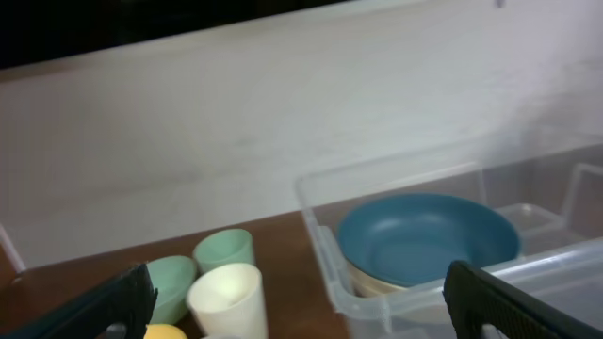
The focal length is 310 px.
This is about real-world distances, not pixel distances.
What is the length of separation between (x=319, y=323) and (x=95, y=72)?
1.872 feet

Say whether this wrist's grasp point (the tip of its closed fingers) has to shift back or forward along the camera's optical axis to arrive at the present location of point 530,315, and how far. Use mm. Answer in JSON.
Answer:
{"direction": "back", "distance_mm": 33}

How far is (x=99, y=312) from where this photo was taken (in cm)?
7.0

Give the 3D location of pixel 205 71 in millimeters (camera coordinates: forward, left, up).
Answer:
(573, 181, 186)

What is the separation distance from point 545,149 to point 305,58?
1.380ft

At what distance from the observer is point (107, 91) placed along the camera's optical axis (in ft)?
1.847

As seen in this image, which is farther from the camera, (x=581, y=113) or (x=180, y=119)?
(x=581, y=113)

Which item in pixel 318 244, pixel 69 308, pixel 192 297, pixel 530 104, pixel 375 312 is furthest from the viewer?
pixel 530 104

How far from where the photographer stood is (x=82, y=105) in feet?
1.850

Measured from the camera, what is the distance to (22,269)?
2.048 feet

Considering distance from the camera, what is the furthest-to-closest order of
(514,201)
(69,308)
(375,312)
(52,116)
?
(52,116)
(514,201)
(375,312)
(69,308)

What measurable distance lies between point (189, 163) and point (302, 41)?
0.324 metres

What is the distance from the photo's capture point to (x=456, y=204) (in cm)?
42.6

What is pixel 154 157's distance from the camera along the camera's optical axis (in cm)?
60.2

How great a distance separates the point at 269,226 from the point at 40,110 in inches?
18.74

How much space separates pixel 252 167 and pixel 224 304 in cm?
32.0

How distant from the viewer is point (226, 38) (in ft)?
1.843

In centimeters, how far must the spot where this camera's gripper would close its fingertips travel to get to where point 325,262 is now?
16.5

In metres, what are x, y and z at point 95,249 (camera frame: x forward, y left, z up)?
(0.635, 0.434, -0.165)

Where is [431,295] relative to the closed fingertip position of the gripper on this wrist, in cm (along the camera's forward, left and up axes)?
(9.8, -8.3, -4.6)

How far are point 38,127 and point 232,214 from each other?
1.293 feet

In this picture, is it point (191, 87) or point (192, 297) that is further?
point (191, 87)

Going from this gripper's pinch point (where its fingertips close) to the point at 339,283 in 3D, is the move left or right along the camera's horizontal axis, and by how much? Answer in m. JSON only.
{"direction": "right", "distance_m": 0.028}

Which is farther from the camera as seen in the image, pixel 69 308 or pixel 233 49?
pixel 233 49

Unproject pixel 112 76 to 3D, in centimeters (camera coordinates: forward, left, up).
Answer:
(55.8, 34.9, 17.2)

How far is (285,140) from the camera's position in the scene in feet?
2.043

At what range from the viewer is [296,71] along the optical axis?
23.17 inches
